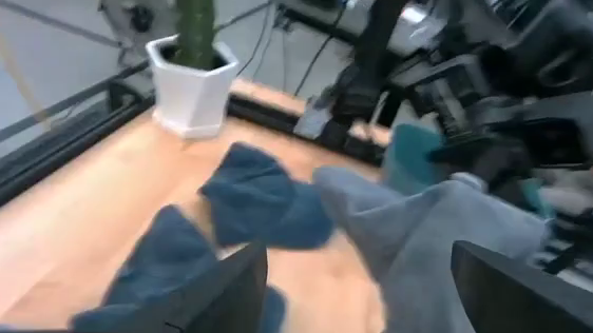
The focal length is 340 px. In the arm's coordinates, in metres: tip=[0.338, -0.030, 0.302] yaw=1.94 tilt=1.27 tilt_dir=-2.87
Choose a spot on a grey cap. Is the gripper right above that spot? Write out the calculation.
Grey cap: pixel (437, 231)
Going straight down, the gripper lands: below the picture
Error right in the picture ≈ 0.055 m
Error up in the picture ≈ 0.047 m
Picture right, in the arm's axes = (cos(yaw), sin(yaw)) = (cos(1.94), sin(1.94)) = (-0.361, 0.933)
Picture up, in the arm's axes = (-sin(yaw), cos(yaw)) = (-0.933, -0.361)
Move = error right · picture right + error up · picture up = 0.055 · (-0.361, 0.933) + 0.047 · (-0.933, -0.361) = (-0.064, 0.034) m
New position = tip + move = (0.338, -0.030) + (-0.064, 0.034) = (0.274, 0.004) m
Distance to move = √((-0.064)² + 0.034²) = 0.072 m
Lined up (within 0.02 m)? 0.072 ≥ 0.02, so no
